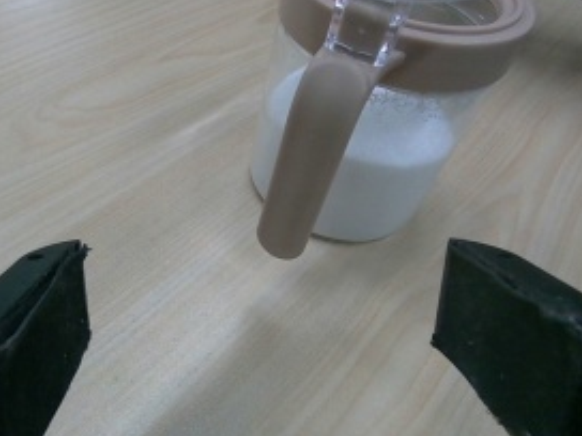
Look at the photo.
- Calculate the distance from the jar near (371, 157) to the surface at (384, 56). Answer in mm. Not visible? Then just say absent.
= 44
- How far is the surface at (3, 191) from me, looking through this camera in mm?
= 181
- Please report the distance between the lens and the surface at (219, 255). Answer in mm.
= 184
